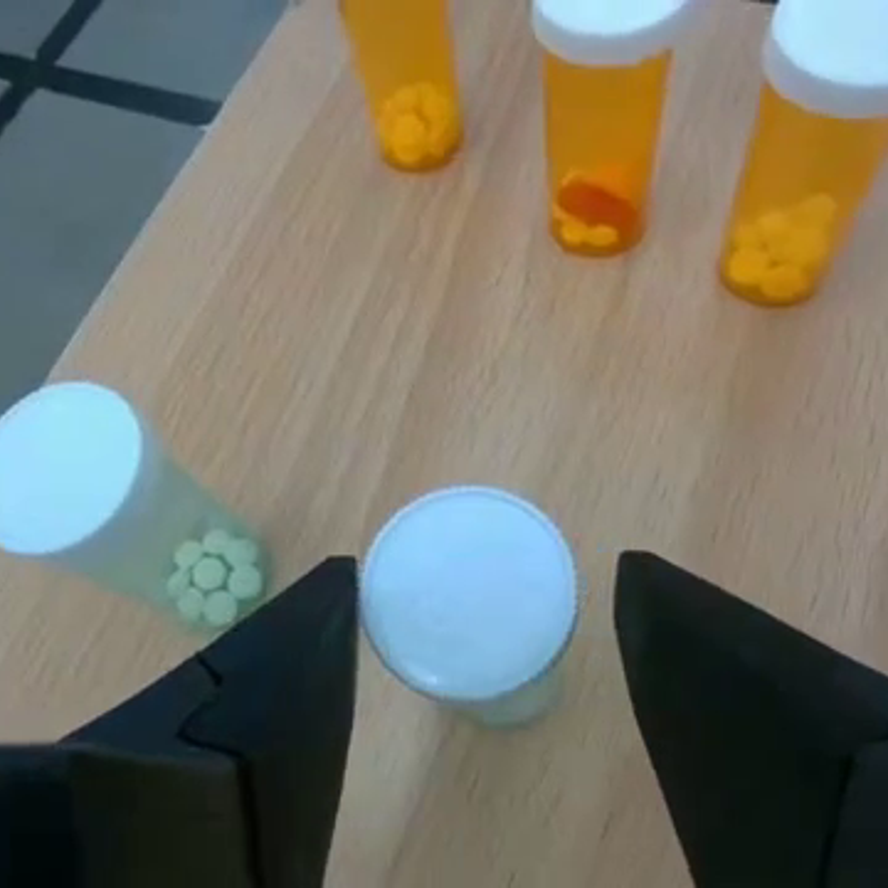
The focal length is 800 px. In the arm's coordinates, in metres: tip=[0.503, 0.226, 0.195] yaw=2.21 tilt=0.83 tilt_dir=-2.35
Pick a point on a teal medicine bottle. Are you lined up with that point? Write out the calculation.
Teal medicine bottle: pixel (464, 605)
Spot straight below the gripper: (486, 590)
Offset right in the picture ≈ -0.001 m
Offset up in the picture ≈ -0.007 m
Picture right, in the arm's axes = (cos(yaw), sin(yaw)) = (cos(2.21), sin(2.21)) = (-0.597, 0.803)
Picture up, in the arm's axes = (-sin(yaw), cos(yaw)) = (-0.803, -0.597)
Move = offset right · picture right + offset up · picture up = -0.001 · (-0.597, 0.803) + (-0.007) · (-0.803, -0.597) = (0.006, 0.003) m
Goal = tip + move = (0.503, 0.226) + (0.006, 0.003) = (0.509, 0.229) m
Distance to move = √(0.006² + 0.003²) = 0.007 m
Lined up (within 0.02 m)? 0.007 < 0.02, so yes
